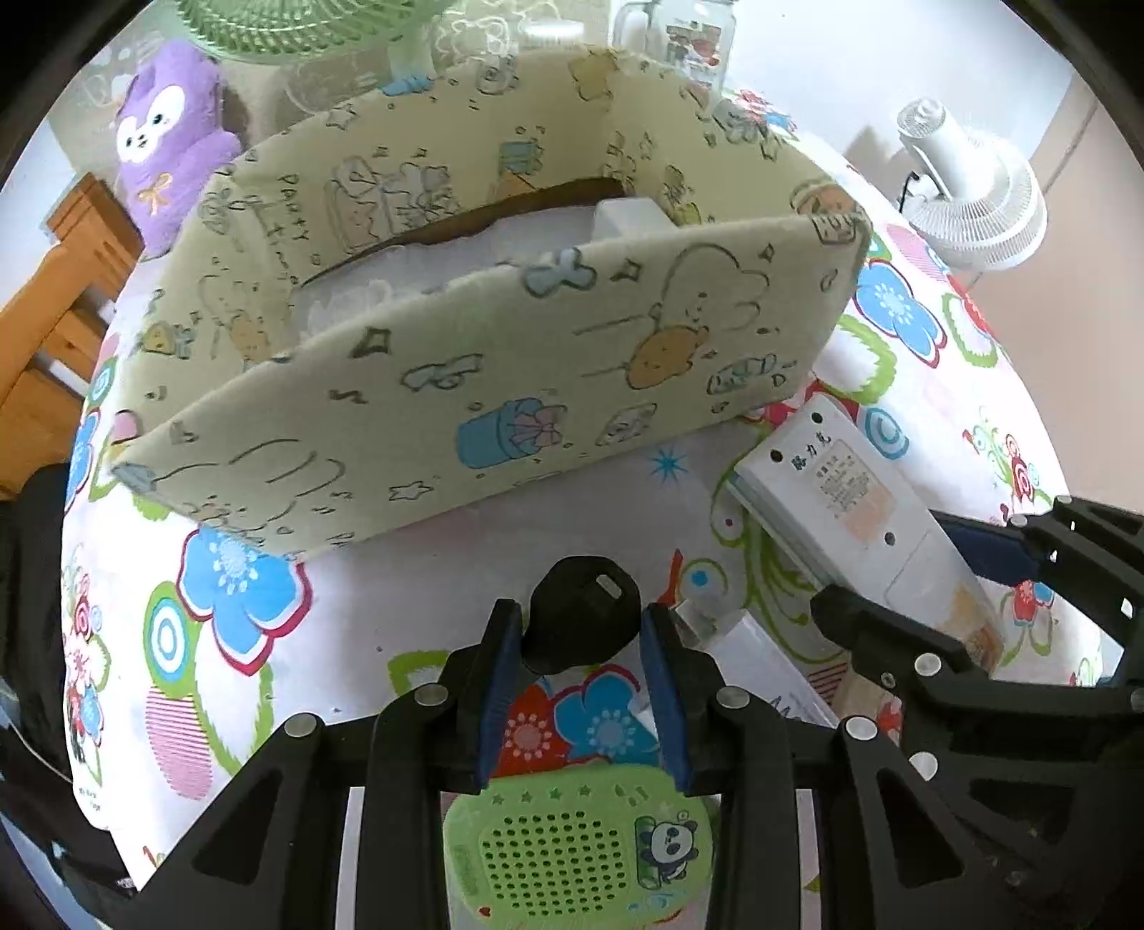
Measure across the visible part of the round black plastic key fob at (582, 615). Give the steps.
Physical span ≈ 3.3 cm
Endpoints: (582, 556), (582, 666)
Span in pixels = 666 - 556 = 110 px
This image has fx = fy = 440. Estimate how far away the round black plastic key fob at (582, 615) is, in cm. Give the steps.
Depth = focal length * physical span / span in pixels = 440 * 3.3 / 110 = 13.2 cm
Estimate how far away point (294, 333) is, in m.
0.16
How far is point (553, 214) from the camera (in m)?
0.19
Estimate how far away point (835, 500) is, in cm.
11.5
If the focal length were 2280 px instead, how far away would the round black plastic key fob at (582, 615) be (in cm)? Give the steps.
Depth = focal length * physical span / span in pixels = 2280 * 3.3 / 110 = 68.4 cm
